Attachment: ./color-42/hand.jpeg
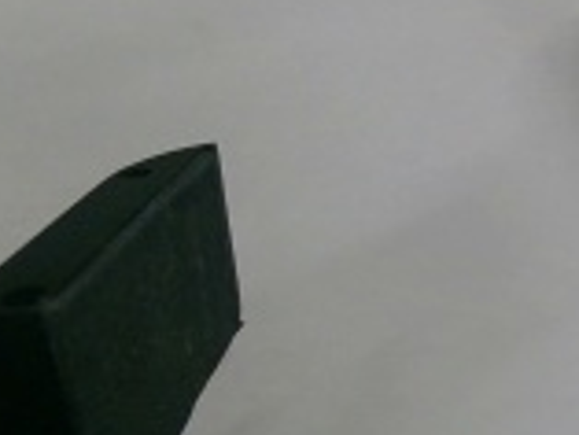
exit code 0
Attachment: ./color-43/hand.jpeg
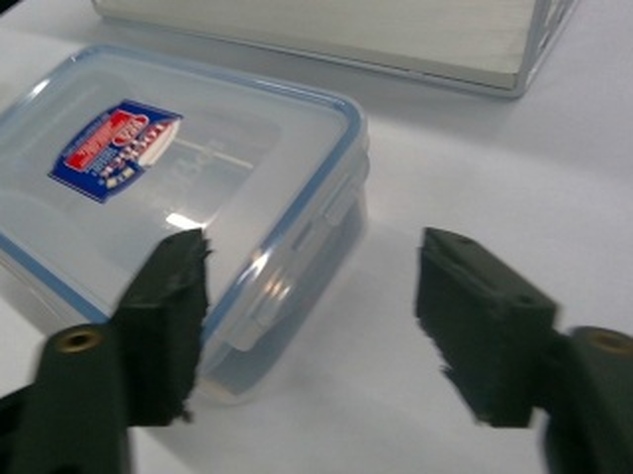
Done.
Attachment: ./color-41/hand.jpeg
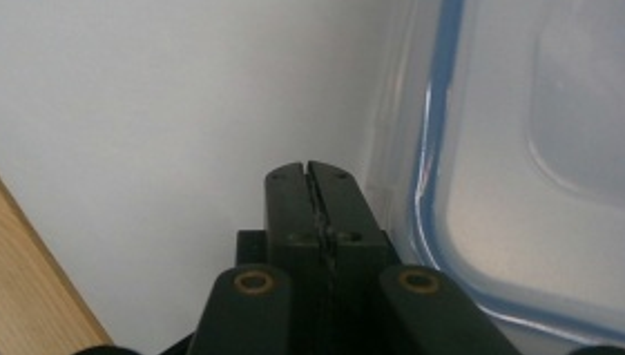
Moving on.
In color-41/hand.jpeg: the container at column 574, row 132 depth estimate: 0.178 meters.
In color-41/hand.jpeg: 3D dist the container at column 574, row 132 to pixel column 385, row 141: 0.067 meters.
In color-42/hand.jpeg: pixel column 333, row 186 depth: 0.182 meters.
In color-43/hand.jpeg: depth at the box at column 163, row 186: 0.165 meters.
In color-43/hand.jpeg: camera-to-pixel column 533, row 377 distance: 0.075 meters.
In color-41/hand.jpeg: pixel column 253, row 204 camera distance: 0.157 meters.
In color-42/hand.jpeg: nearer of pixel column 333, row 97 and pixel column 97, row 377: Pixel column 97, row 377.
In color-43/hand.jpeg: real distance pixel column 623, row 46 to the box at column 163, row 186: 0.260 meters.
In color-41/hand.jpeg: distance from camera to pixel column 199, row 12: 0.175 meters.
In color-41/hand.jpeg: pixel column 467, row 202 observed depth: 0.165 meters.
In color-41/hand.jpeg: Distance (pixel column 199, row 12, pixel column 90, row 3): 0.040 meters.
